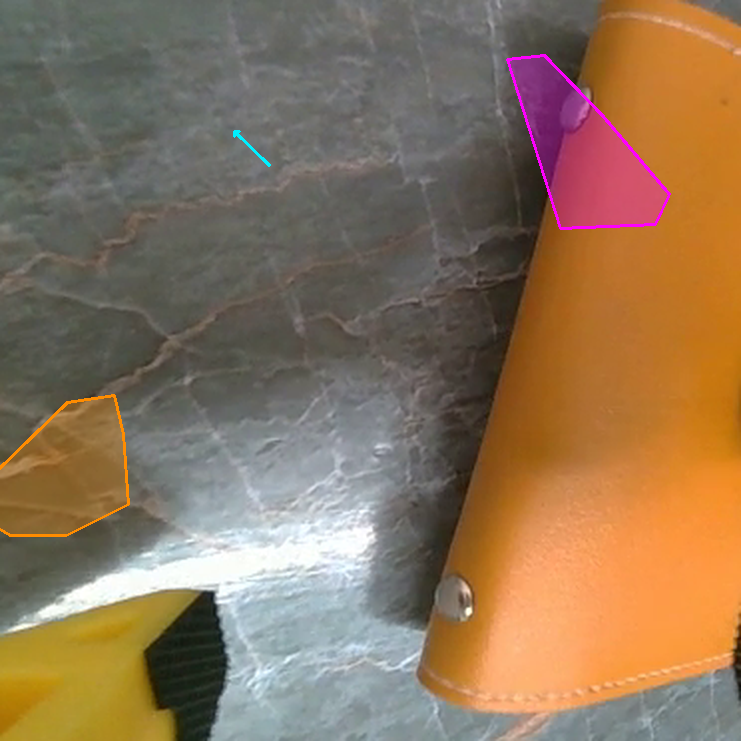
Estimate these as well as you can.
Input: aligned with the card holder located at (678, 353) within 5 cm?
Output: Yes
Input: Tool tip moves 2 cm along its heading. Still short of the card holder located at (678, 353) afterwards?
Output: Yes
